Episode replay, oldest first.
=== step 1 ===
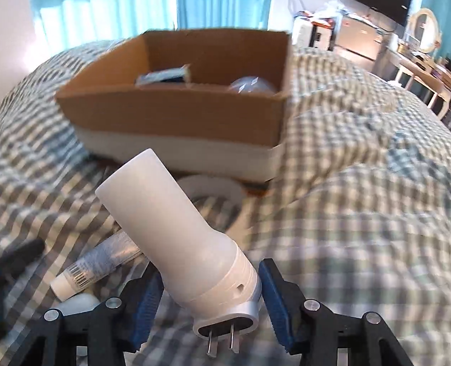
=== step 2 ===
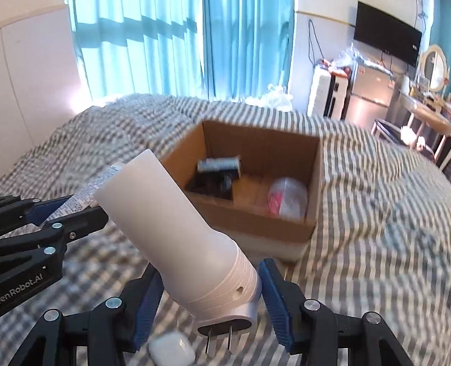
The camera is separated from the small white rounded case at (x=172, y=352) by nineteen centimetres.
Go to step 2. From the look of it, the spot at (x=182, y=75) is one hundred seventy-nine centimetres from the camera.
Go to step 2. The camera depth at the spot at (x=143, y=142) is forty-eight centimetres.
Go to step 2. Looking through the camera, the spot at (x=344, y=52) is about one hundred fifty-five centimetres away.
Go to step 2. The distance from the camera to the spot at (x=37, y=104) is fifty-seven centimetres.
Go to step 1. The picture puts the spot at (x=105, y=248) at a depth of sixteen centimetres.
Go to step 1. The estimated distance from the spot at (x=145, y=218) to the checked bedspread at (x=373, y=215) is eighteen centimetres.
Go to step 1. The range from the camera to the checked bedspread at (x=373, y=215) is sixteen centimetres.
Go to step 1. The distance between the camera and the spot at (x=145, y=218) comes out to eight centimetres.
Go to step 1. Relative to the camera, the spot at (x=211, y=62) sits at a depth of twenty-nine centimetres.
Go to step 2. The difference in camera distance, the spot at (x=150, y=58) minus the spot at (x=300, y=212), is ninety-nine centimetres.
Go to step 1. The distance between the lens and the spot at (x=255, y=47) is twenty-five centimetres.
